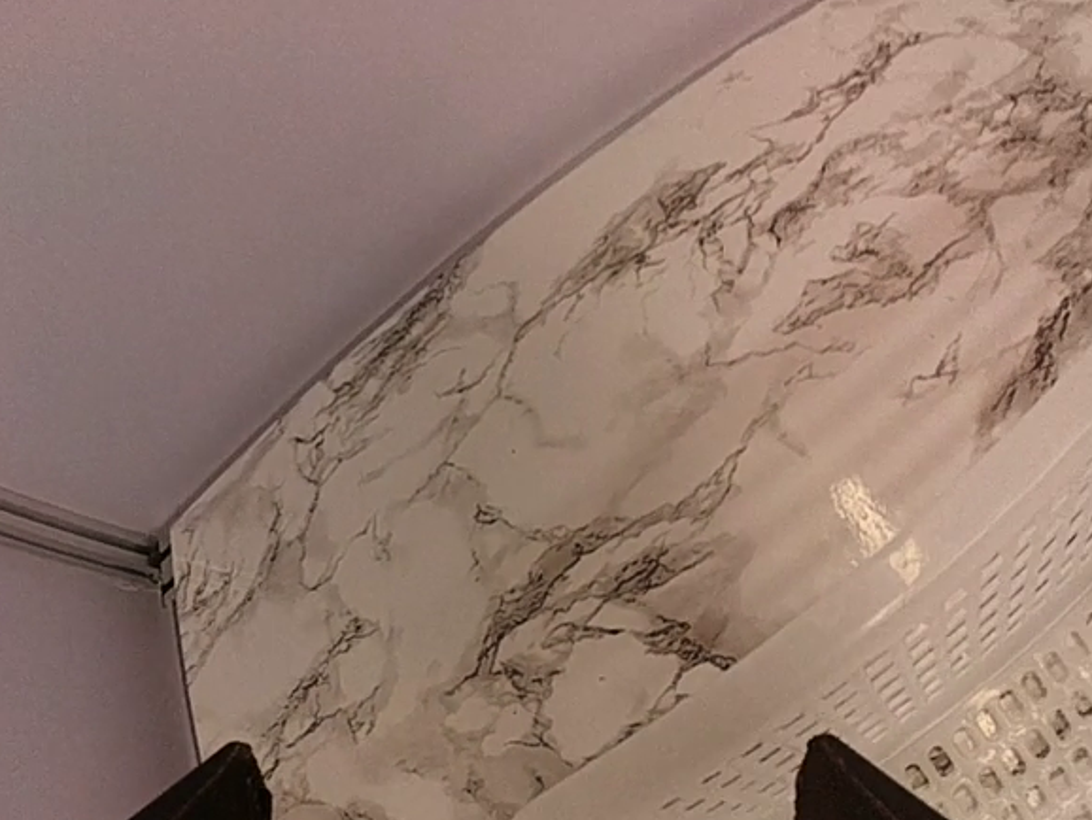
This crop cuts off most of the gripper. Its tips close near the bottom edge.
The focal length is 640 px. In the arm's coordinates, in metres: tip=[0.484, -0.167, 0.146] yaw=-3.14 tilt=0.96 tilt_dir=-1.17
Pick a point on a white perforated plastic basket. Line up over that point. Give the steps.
White perforated plastic basket: pixel (968, 677)
Spot straight below the gripper: (721, 742)
Gap right in the picture ≈ 0.086 m
Gap up in the picture ≈ 0.010 m
Picture right, in the arm's axes = (cos(yaw), sin(yaw)) = (cos(-3.14), sin(-3.14)) = (-1.000, -0.002)
Picture up, in the arm's axes = (-sin(yaw), cos(yaw)) = (0.002, -1.000)
Move = gap right * picture right + gap up * picture up = 0.086 * (-1.000, -0.002) + 0.010 * (0.002, -1.000) = (-0.086, -0.010) m
Target = tip + move = (0.484, -0.167) + (-0.086, -0.010) = (0.398, -0.177) m
Length of the move = sqrt((-0.086)^2 + (-0.010)^2) = 0.087 m
Lined up before the move (within 0.02 m)? 0.087 >= 0.02, so no
